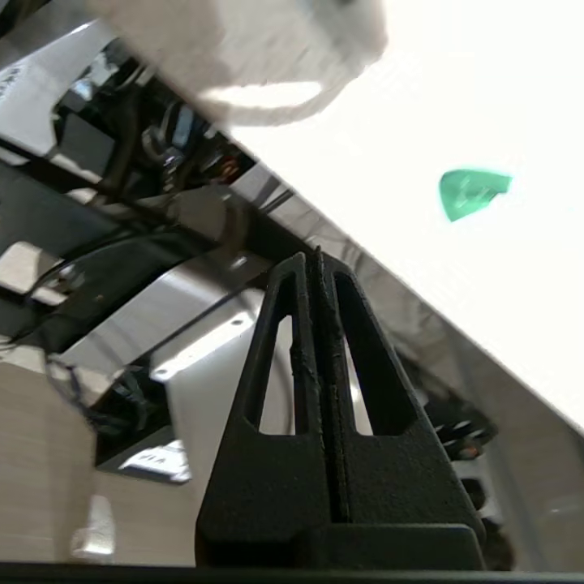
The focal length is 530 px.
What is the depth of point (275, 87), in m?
0.184
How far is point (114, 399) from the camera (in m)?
0.493
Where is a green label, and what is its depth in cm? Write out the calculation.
Pixel: (470, 191)
Edges: (440, 201), (502, 173)
Apparent size = sqrt((502 - 440)^2 + (201 - 173)^2) = 68 px
Actual size ≈ 2.8 cm
Depth = focal length * actual size / apparent size = 530 * 2.8 / 68 = 21.8 cm
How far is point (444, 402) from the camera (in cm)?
63.8
